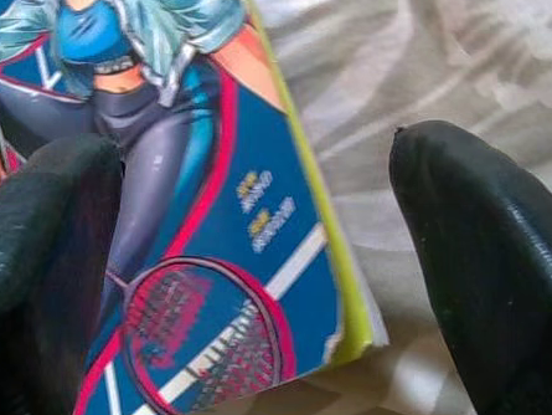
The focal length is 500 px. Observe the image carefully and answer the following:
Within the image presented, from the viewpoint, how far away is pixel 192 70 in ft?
0.492

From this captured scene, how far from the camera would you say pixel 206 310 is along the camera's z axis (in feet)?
0.438

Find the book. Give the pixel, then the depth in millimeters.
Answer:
[161,162], 146 millimeters

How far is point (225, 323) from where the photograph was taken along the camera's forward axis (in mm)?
131

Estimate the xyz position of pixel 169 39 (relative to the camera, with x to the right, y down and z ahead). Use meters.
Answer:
(-0.034, -0.053, 0.154)

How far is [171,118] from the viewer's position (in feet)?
0.485

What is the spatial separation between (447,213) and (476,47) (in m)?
0.075

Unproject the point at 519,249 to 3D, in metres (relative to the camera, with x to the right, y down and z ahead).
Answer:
(0.030, 0.005, 0.062)

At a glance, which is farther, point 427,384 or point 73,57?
point 73,57

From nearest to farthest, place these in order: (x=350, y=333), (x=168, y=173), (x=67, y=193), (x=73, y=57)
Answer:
(x=67, y=193)
(x=350, y=333)
(x=168, y=173)
(x=73, y=57)

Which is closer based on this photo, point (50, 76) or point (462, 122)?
point (462, 122)

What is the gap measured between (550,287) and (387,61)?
9.8cm

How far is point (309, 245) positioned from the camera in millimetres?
129

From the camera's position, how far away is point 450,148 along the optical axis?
8.0 cm

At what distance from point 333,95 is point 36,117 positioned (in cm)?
10.3

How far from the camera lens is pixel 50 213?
0.203ft

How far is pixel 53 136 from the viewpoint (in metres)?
0.164
